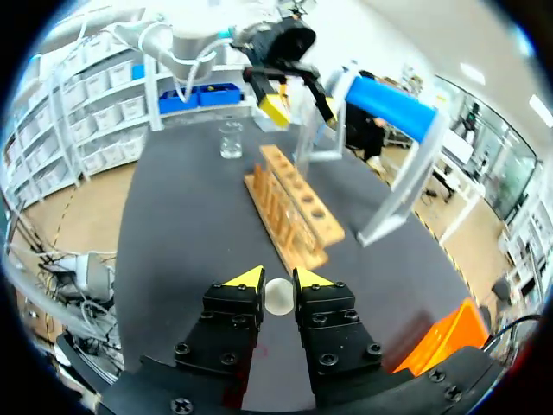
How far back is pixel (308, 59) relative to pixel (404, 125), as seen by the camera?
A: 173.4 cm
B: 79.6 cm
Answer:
A
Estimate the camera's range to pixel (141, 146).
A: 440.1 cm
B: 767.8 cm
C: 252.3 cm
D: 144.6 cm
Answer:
D
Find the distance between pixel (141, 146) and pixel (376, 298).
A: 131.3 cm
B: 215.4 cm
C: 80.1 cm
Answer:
B
